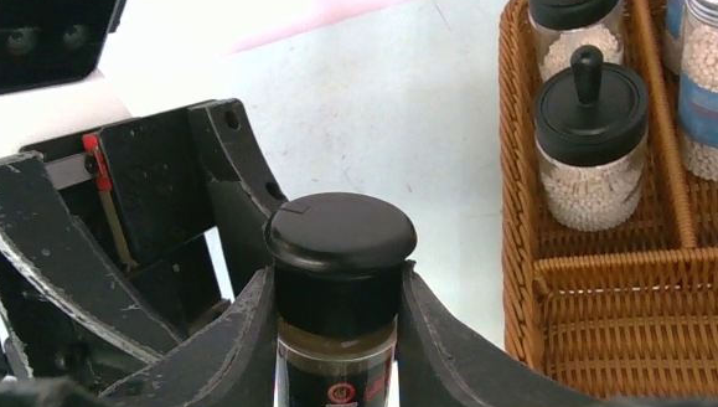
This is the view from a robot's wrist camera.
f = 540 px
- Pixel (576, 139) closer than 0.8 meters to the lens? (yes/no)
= yes
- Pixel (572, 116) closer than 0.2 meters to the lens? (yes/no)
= no
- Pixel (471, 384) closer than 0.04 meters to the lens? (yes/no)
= no
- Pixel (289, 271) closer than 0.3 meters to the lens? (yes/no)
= yes
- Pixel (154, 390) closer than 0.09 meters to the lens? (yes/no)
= yes
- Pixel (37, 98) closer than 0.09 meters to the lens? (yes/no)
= no
